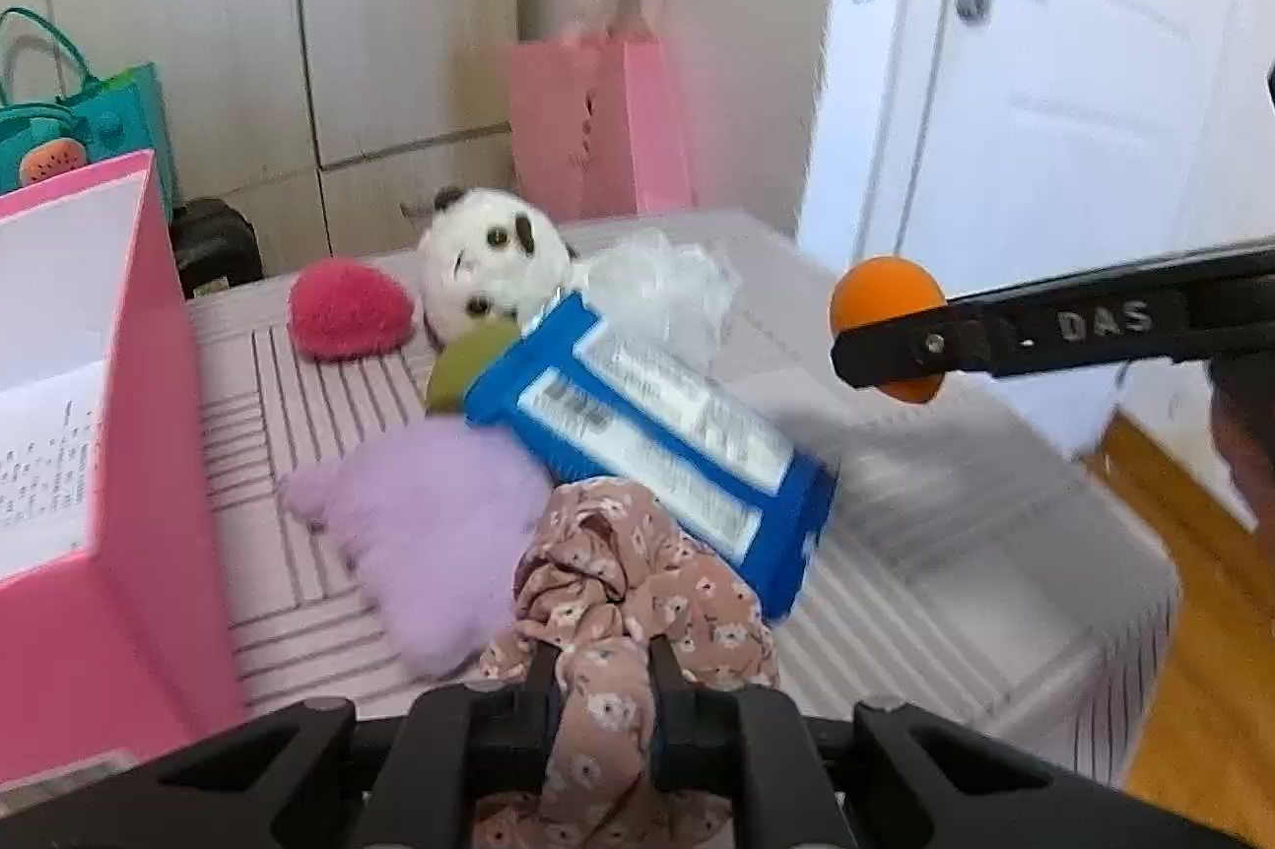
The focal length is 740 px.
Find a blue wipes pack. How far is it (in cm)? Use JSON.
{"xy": [649, 424], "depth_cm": 26.2}
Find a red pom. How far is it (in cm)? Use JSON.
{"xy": [344, 320], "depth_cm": 32.1}
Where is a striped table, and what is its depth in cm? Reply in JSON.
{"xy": [935, 522], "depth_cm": 27.4}
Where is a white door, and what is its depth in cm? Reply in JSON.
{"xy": [1063, 98], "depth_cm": 69.7}
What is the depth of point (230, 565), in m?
0.24
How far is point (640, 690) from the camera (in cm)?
11.5
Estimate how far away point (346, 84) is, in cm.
92.8
